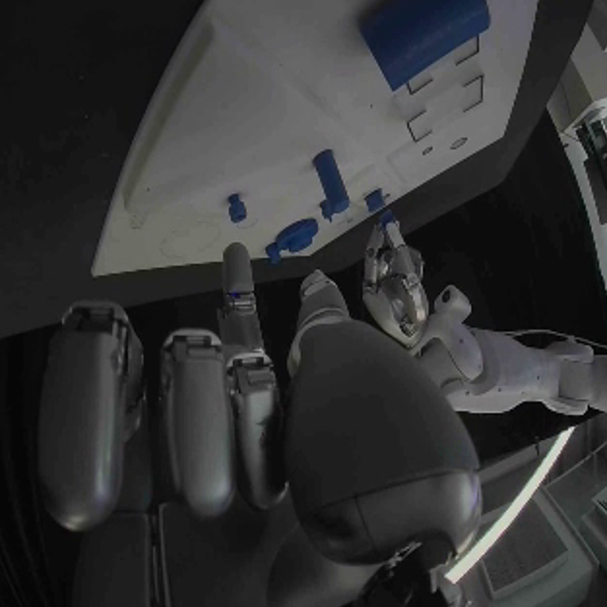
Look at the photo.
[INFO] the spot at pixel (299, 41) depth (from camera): 10.6 centimeters.
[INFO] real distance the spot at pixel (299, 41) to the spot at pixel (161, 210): 12.0 centimeters.
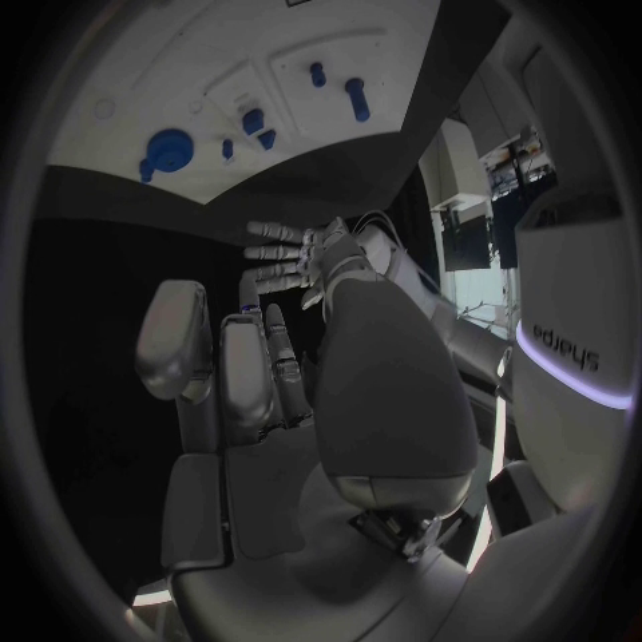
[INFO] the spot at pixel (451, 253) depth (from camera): 147.0 centimeters.
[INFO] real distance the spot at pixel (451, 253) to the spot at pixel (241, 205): 191.5 centimeters.
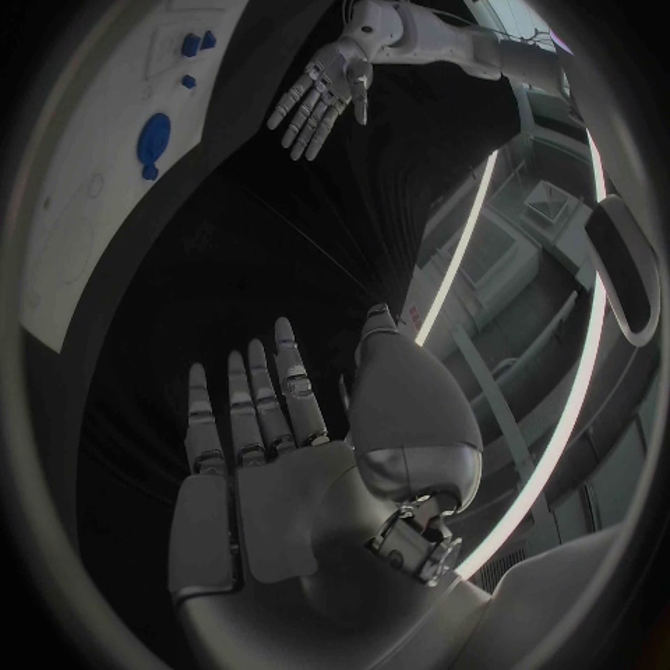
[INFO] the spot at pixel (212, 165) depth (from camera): 37.6 centimeters.
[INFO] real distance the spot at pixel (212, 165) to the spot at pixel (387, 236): 89.0 centimeters.
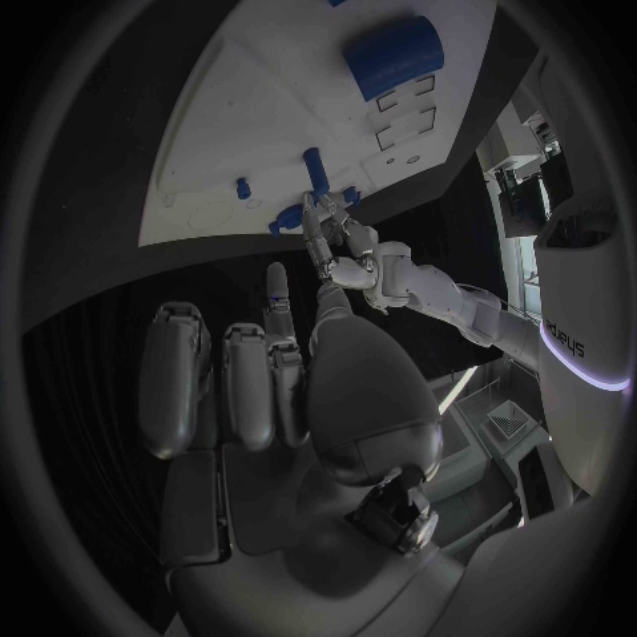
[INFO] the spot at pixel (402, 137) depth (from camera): 15.0 centimeters.
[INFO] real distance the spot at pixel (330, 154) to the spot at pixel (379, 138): 5.5 centimeters.
